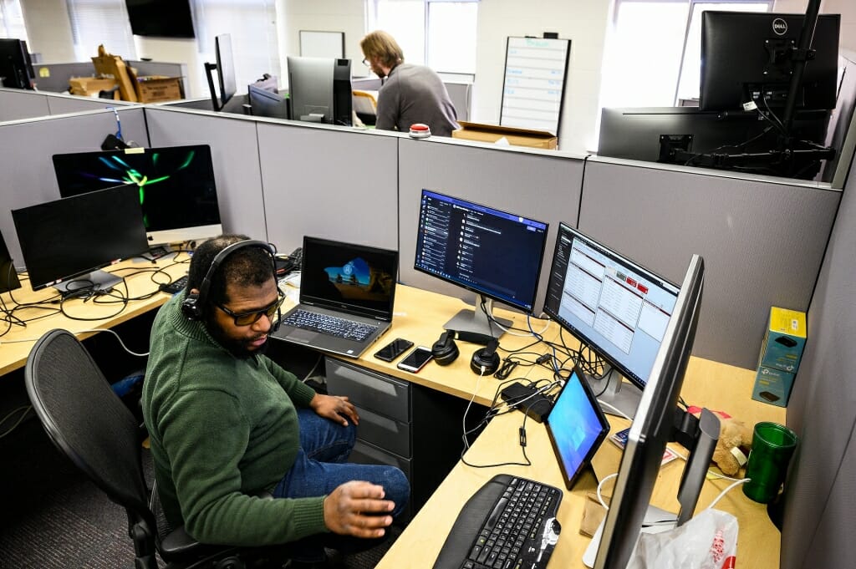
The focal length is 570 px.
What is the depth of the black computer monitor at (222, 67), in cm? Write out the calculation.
Edge pixels: (215, 36), (224, 107)
True span: about 35.8 cm
Span in the image = sqrt((224 - 215)^2 + (107 - 36)^2) = 72 px
Depth = focal length * true span / span in the image = 570 * 35.8 / 72 = 283.4 cm
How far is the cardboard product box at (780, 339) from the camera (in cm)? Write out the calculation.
Edge pixels: (791, 309), (778, 370)
True span: about 16.5 cm
Span in the image = sqrt((791 - 778)^2 + (370 - 309)^2) = 62 px
Depth = focal length * true span / span in the image = 570 * 16.5 / 62 = 151.7 cm
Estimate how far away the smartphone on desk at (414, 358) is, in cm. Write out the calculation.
Edge pixels: (404, 371), (429, 349)
True span: about 10.6 cm
Span in the image = sqrt((429 - 404)^2 + (371 - 349)^2) = 33 px
Depth = focal length * true span / span in the image = 570 * 10.6 / 33 = 183.1 cm
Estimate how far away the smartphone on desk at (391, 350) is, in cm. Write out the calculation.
Edge pixels: (373, 356), (413, 343)
True span: about 13.6 cm
Span in the image = sqrt((413 - 373)^2 + (356 - 343)^2) = 42 px
Depth = focal length * true span / span in the image = 570 * 13.6 / 42 = 184.6 cm
